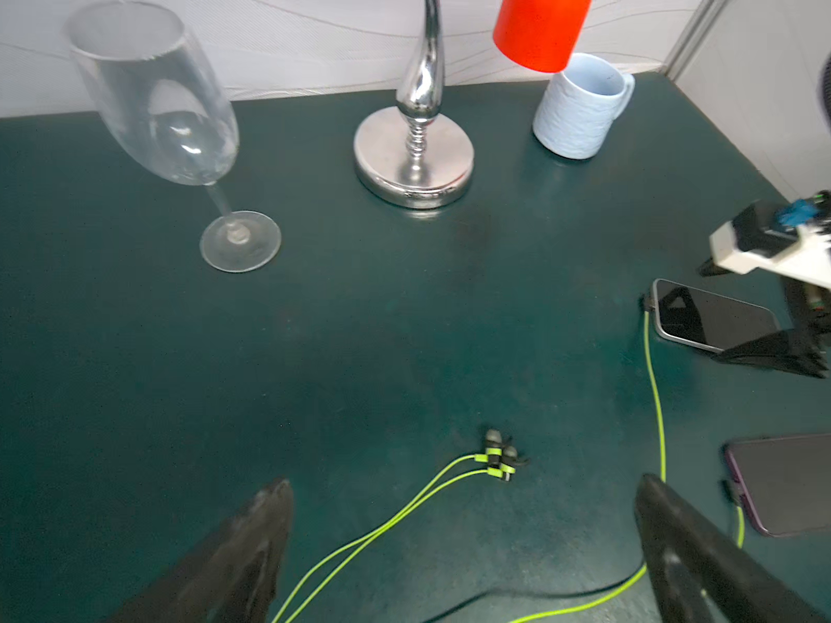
distance camera to the purple-edged phone at (805, 481) - 32 centimetres.
required jaw opening for the mug at (587, 96) - 9 centimetres.
the purple-edged phone at (805, 481) to the mug at (587, 96) straight line - 43 centimetres.
viewer distance to the mug at (587, 96) - 42 centimetres.
